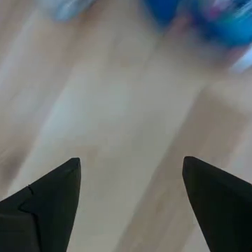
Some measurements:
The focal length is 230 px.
So is the blue bottle at (227, 17) left of the fingers, or right of them?
A: right
B: left
Answer: A
How far is the blue bottle at (227, 17) beyond where the jaws currently end, along the gripper axis?
A: 0.31 m
B: 0.07 m
C: 0.15 m
D: 0.03 m
Answer: B
